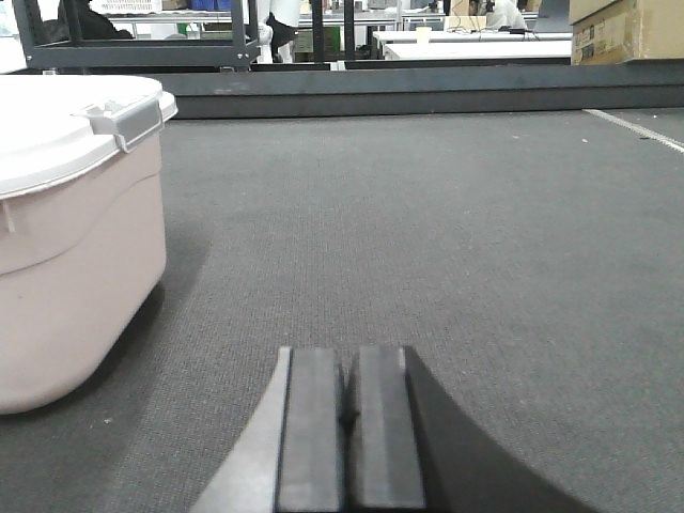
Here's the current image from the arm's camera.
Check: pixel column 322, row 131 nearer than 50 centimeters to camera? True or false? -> false
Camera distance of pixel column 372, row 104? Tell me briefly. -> Roughly 98.3 centimeters.
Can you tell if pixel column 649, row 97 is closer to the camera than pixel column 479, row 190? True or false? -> false
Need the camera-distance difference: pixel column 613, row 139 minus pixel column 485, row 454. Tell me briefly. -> By about 71.7 centimeters.
